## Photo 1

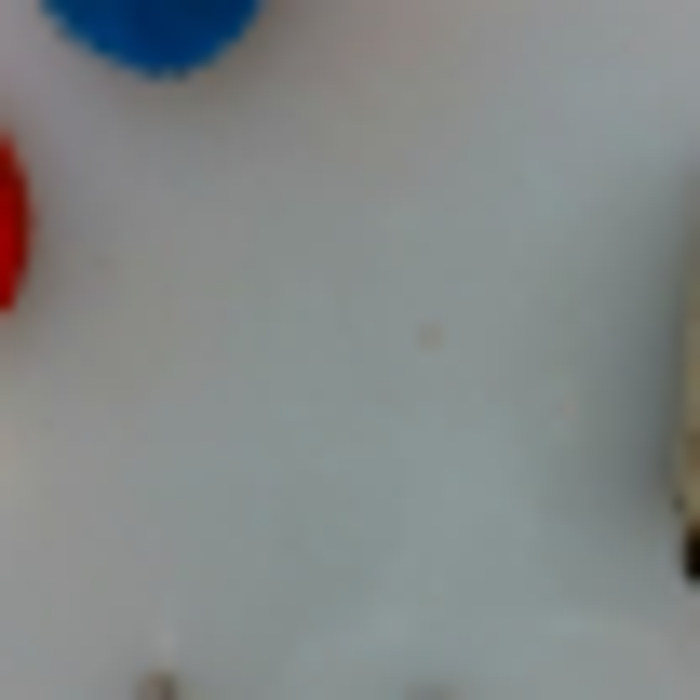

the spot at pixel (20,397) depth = 26.2 cm
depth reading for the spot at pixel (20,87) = 23.0 cm
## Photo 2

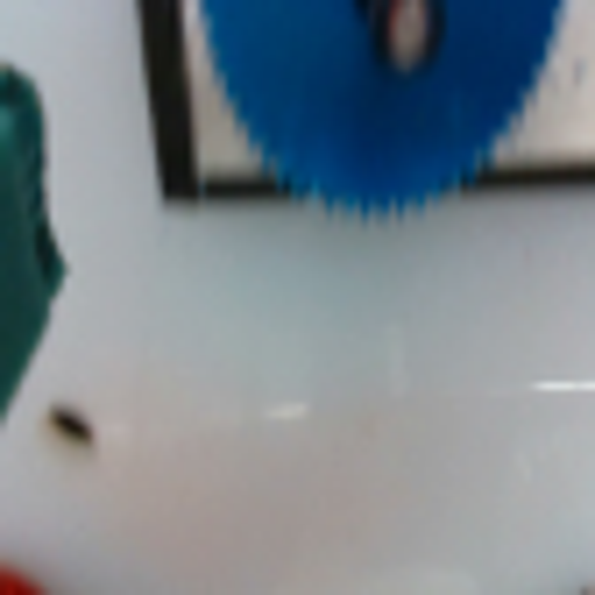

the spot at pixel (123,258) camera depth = 24.3 cm
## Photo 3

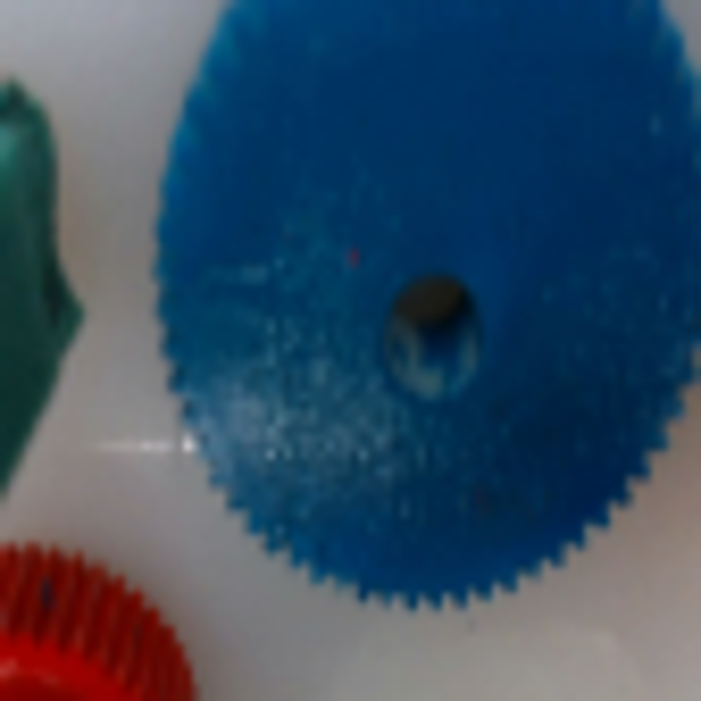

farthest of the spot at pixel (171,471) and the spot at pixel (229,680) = the spot at pixel (229,680)
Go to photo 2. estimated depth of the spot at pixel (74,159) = 22.5 cm
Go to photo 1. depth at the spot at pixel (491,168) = 23.1 cm
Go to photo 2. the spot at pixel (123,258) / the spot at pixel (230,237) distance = 5.2 cm
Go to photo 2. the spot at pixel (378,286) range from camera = 24.5 cm
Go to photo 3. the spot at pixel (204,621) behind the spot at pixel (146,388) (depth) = 4.4 cm
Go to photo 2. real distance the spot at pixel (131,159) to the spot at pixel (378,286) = 12.6 cm
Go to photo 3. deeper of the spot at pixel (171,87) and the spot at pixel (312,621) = the spot at pixel (312,621)
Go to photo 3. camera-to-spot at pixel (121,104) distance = 21.4 cm
